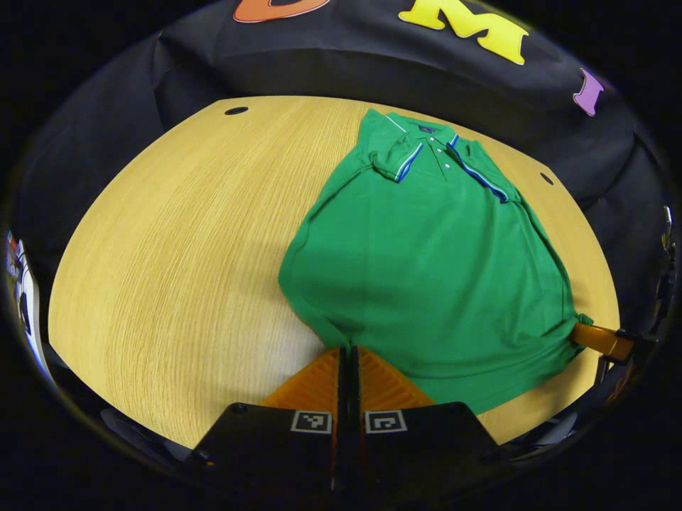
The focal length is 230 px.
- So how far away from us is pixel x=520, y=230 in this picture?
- Around 24.4 cm.
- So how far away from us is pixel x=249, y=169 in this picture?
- Around 25.7 cm.
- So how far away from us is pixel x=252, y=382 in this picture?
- Around 13.7 cm.
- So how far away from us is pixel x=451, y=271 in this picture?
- Around 20.2 cm.
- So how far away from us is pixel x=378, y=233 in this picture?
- Around 21.8 cm.
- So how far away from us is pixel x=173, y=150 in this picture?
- Around 28.1 cm.
